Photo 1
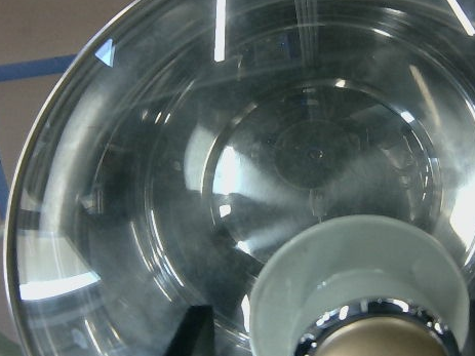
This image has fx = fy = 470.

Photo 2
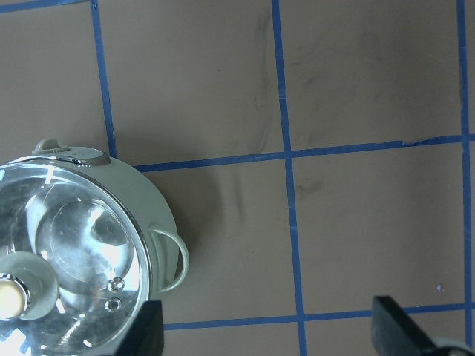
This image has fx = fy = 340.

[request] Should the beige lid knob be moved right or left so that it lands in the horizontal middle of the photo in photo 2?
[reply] right
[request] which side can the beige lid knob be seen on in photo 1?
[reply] right
